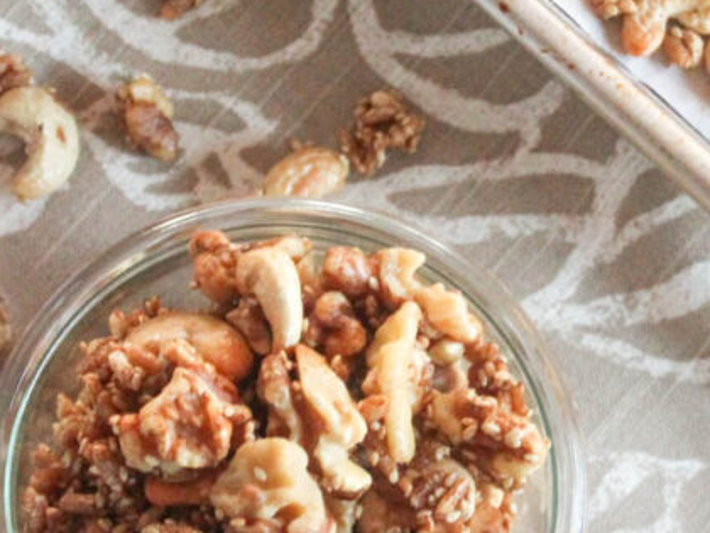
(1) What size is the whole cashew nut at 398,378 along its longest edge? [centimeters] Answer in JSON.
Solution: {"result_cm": 2.5}
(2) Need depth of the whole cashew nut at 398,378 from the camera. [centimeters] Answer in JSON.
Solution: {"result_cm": 42.3}
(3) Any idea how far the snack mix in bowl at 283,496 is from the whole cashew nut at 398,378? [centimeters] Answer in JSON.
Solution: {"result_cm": 2.7}
